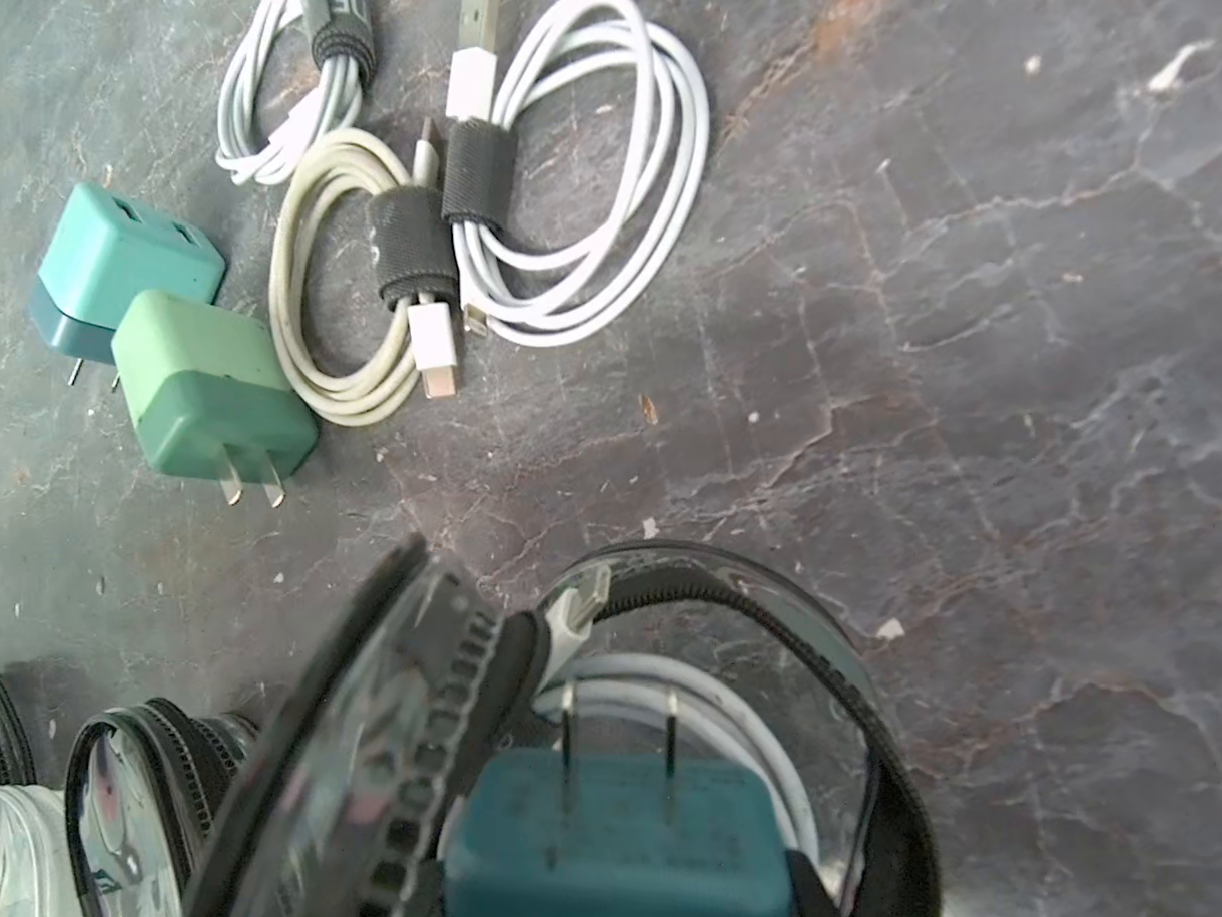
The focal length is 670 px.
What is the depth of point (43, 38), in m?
0.31
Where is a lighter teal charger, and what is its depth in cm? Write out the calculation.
Location: (124, 253)
Edges: (92, 361), (158, 210)
Size in the image = sqrt((158 - 92)^2 + (361 - 210)^2) = 165 px
True size ≈ 5.1 cm
Distance from the camera = focal length * true size / size in the image = 670 * 5.1 / 165 = 20.7 cm
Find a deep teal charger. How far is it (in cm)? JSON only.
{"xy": [617, 889], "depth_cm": 7.6}
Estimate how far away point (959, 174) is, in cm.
12.1
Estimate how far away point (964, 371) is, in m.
0.12
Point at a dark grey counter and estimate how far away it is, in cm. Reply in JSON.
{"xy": [1108, 366], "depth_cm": 11.0}
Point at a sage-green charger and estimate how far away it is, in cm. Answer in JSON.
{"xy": [205, 399], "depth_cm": 17.9}
